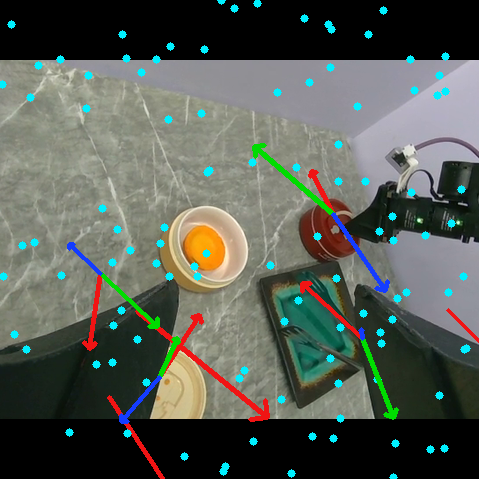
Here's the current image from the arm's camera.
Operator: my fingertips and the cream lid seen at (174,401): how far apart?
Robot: Estimated at 13.3 inches.
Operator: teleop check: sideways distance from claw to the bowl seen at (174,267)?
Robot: 5.1 inches to the left.
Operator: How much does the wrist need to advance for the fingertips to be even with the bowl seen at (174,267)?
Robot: The bowl seen at (174,267) is 7.1 inches ahead.
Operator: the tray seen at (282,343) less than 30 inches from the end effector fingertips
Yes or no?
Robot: yes
